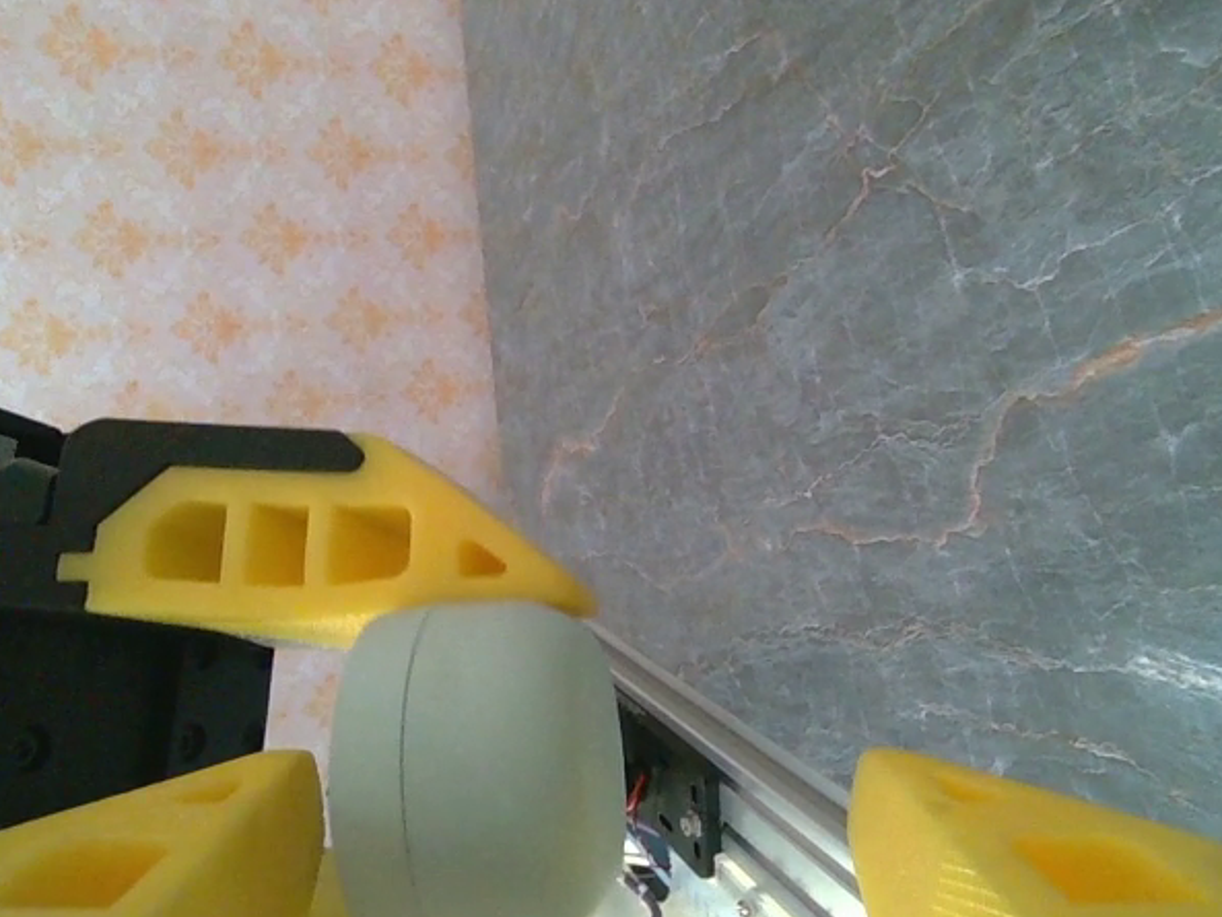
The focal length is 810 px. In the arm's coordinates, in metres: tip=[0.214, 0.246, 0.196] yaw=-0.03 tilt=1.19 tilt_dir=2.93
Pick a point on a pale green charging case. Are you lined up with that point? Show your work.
Pale green charging case: at (468, 779)
Spot straight below the gripper: (586, 786)
Offset right in the picture ≈ 0.004 m
Offset up in the picture ≈ 0.007 m
Picture right, in the arm's axes = (cos(yaw), sin(yaw)) = (cos(-0.03), sin(-0.03)) = (1.000, -0.030)
Picture up, in the arm's axes = (-sin(yaw), cos(yaw)) = (0.030, 1.000)
Move = offset right × picture right + offset up × picture up = 0.004 × (1.000, -0.030) + 0.007 × (0.030, 1.000) = (0.004, 0.007) m
Target = tip + move = (0.214, 0.246) + (0.004, 0.007) = (0.218, 0.253) m
Length of the move = √(0.004² + 0.007²) = 0.008 m
Lined up (within 0.02 m)? 0.008 < 0.02, so yes
